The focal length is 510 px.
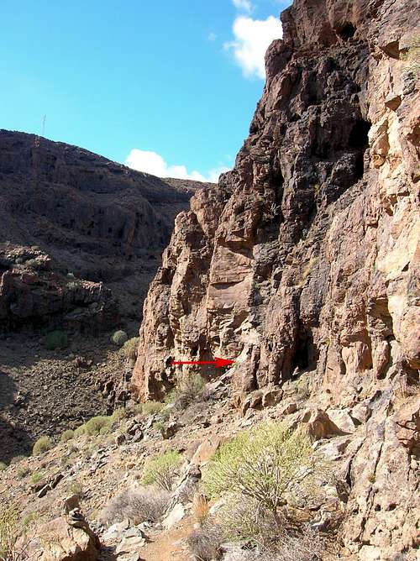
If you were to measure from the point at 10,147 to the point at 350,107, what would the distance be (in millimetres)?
60027

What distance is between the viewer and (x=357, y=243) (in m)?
12.9

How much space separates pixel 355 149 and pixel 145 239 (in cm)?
4599

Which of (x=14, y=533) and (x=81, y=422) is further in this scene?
(x=81, y=422)

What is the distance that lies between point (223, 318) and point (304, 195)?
18.1 feet

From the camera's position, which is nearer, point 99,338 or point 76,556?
point 76,556

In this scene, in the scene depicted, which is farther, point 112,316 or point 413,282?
point 112,316

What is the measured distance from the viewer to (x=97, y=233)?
5956cm

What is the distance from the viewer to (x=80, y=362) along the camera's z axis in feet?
116

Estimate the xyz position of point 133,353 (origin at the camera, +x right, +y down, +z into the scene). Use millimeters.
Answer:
(-4979, 4707, 33250)

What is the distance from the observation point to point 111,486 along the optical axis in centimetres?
1592

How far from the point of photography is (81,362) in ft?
116

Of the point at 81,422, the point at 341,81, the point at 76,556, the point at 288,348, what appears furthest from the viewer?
the point at 81,422

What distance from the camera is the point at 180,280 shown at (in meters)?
22.4

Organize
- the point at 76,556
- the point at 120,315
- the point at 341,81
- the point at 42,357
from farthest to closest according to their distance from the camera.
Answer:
the point at 120,315 > the point at 42,357 > the point at 341,81 > the point at 76,556

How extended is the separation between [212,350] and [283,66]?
12.0 meters

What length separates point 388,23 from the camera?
966cm

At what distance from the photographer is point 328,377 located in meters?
13.2

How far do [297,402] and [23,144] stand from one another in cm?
6488

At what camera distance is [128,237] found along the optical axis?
59.5m

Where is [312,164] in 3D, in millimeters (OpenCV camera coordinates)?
(3539, -4034, 17797)

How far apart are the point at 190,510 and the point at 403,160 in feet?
26.2

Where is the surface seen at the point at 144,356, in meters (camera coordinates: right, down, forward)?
(-3.27, 3.77, 25.47)
